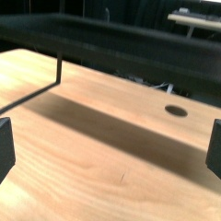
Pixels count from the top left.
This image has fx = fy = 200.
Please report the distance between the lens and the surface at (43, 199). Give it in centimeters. 15.0 centimeters
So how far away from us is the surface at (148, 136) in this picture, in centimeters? 24.5 centimeters
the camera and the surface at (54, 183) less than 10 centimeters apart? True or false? false
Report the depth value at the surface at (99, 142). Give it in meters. 0.220 meters
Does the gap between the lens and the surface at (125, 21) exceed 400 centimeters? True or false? false
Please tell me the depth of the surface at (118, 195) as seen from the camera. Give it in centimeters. 16.6 centimeters
